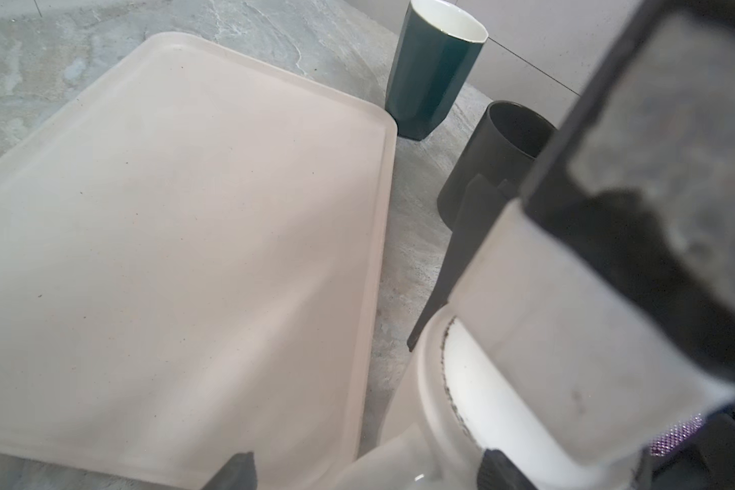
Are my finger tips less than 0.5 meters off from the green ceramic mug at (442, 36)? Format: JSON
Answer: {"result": true}
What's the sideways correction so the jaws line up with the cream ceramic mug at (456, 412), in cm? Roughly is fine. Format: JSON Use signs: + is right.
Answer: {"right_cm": 3}
